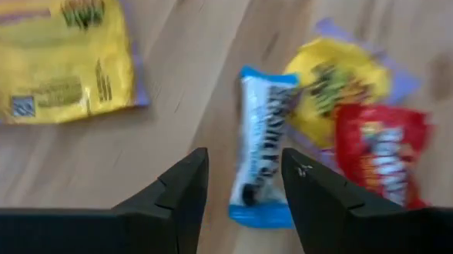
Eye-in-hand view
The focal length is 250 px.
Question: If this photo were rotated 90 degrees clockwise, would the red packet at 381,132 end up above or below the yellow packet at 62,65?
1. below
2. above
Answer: 1

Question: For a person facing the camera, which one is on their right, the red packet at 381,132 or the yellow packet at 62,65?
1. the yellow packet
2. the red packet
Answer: 1

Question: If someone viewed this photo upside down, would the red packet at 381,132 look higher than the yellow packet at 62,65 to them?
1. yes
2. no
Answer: 1

